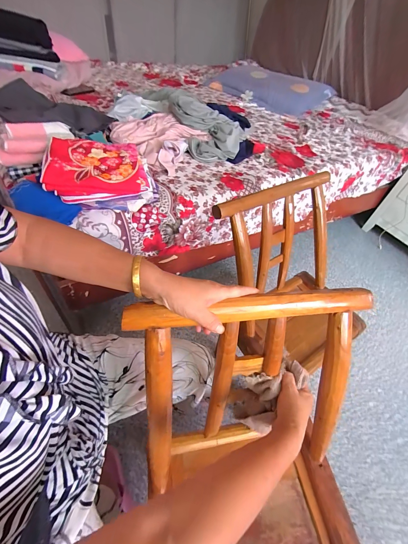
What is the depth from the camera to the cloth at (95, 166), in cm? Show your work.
Opposite edges: (41, 170), (148, 176)
Real size parallel to the image plane ≈ 27.6 cm
Size in pixels = √((148 − 41)² + (176 − 170)²) = 107 px
Focal length ≈ 240 px
Distance = focal length × real size / size in pixels = 240 × 27.6 / 107 = 61.9 cm
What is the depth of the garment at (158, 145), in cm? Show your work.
Opposite edges: (113, 123), (182, 160)
Real size parallel to the image plane ≈ 28.7 cm
Size in pixels = √((182 − 113)² + (160 − 123)²) = 78 px
Distance = focal length × real size / size in pixels = 240 × 28.7 / 78 = 88.3 cm
